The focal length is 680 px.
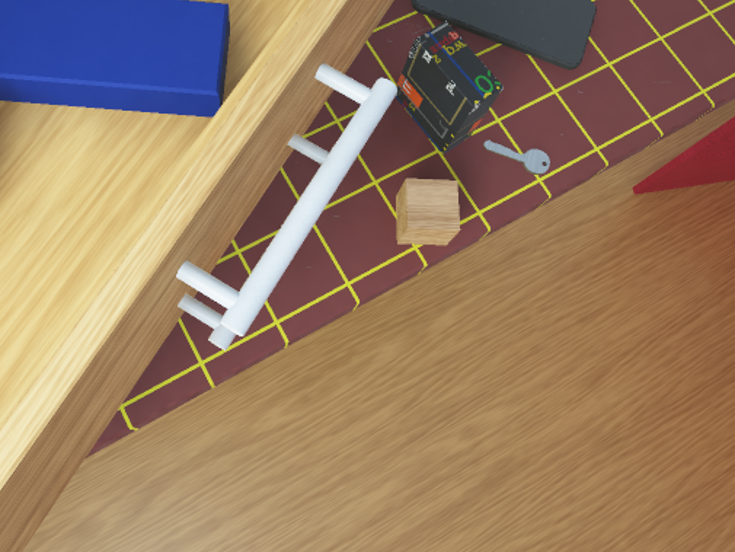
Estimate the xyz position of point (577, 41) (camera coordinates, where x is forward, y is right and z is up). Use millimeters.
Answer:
(576, 178, 200)

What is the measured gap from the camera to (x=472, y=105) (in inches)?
18.21

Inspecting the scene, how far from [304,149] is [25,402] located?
0.21 metres

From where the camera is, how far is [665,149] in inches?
52.45

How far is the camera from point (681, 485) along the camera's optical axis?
117.6 cm

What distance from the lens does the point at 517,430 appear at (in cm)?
115.4

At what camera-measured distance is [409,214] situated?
0.48 meters

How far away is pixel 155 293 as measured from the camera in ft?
0.83

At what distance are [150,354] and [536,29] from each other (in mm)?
418

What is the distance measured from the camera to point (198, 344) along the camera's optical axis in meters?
0.47

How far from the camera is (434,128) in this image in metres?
0.52

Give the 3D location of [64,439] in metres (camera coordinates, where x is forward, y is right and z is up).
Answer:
(0.249, -0.111, -0.059)

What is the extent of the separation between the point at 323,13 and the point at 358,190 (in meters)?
0.25

